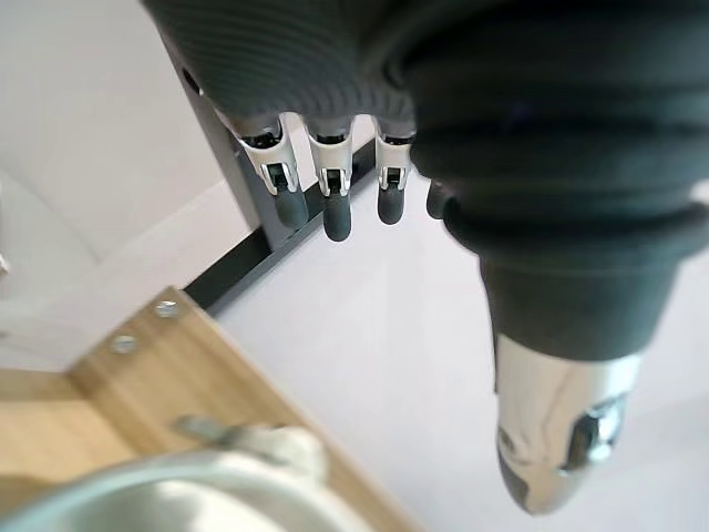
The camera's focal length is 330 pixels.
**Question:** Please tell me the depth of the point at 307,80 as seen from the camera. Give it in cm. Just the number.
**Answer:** 6.2

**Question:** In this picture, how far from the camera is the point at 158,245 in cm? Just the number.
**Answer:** 21.9

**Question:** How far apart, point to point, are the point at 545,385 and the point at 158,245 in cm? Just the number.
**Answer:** 23.4

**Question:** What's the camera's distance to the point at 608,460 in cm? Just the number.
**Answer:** 24.5

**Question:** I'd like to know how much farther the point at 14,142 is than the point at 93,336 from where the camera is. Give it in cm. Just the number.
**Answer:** 4.8

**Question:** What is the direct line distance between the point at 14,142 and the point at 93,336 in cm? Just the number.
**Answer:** 16.8

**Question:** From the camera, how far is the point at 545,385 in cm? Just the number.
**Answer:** 6.0

